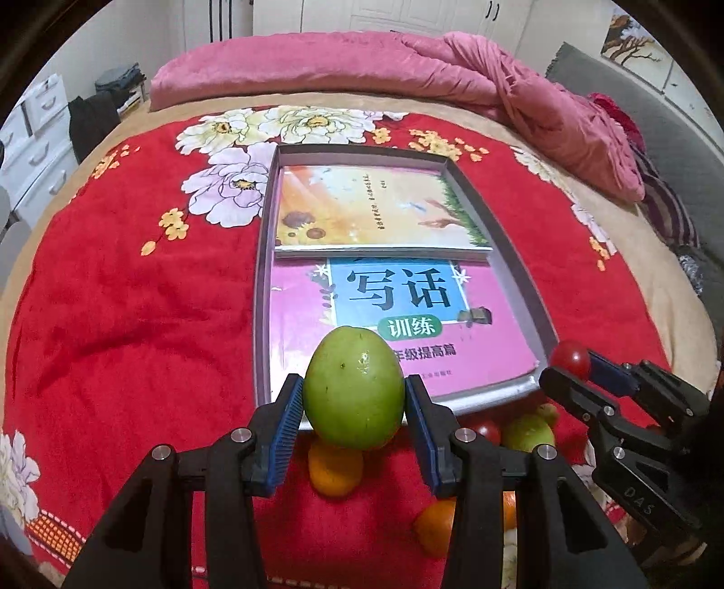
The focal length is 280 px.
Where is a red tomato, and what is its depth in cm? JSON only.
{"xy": [571, 356], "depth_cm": 12.4}
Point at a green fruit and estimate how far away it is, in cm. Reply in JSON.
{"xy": [353, 393], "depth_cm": 10.1}
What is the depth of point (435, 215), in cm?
27.5
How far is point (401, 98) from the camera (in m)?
0.526
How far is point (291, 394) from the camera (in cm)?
10.3
